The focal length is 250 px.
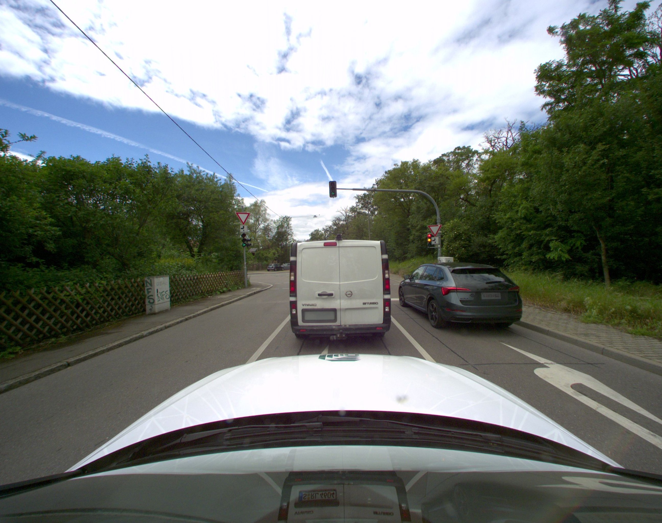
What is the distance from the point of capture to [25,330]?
4.87 metres

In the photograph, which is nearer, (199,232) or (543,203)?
(543,203)

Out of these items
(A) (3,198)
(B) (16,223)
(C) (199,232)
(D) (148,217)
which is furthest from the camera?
(C) (199,232)

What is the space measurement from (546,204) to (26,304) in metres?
17.3

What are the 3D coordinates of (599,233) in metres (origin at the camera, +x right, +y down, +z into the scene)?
(10.58, -1.04, 9.92)

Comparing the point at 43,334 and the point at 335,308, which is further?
the point at 43,334

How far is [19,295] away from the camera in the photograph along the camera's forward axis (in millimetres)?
4946

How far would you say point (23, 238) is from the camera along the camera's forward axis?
4447 millimetres

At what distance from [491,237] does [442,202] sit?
5625mm

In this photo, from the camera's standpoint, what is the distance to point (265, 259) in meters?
52.2

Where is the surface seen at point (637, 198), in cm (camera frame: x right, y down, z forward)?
(1051, -211, 862)

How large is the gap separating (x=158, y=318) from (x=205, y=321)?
1.25 m

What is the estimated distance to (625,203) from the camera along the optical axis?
8.98m

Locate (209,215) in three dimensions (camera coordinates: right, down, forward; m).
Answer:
(-7.19, -2.47, 14.07)

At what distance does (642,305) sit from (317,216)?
28.8 metres

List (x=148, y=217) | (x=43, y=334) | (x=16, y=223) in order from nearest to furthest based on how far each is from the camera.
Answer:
(x=16, y=223)
(x=43, y=334)
(x=148, y=217)

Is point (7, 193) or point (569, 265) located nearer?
point (7, 193)

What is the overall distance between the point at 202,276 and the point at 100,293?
15.1 feet

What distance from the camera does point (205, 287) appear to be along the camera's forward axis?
10.9m

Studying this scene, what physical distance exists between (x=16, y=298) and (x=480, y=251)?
2097 centimetres

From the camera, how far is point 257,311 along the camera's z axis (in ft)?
26.4

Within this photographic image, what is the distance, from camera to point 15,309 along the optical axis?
4715 mm

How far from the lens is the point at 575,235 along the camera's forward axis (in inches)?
430
